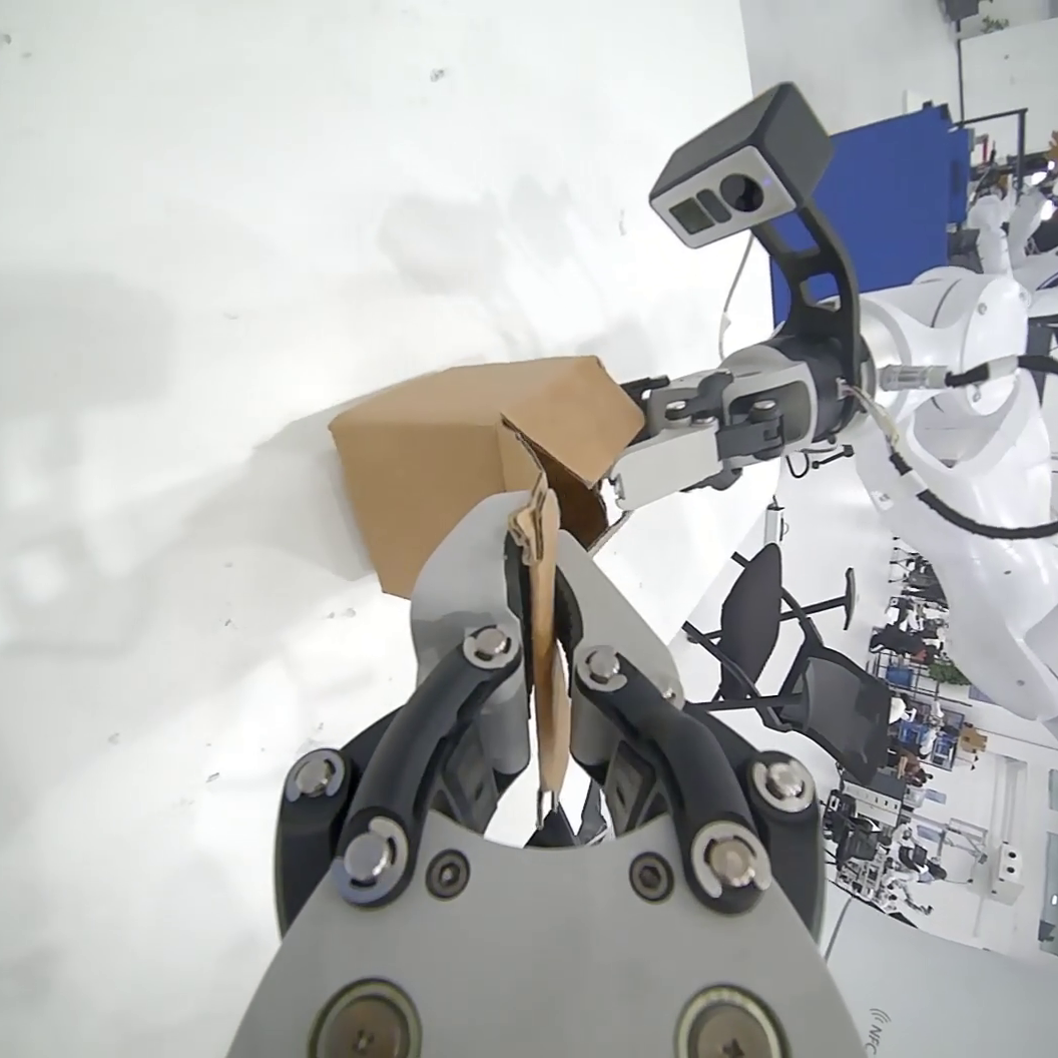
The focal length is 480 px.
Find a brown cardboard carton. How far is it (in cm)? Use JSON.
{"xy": [428, 446], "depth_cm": 16.8}
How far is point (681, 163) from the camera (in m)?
0.195
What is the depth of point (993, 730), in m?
5.000
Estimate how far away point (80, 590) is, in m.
0.151
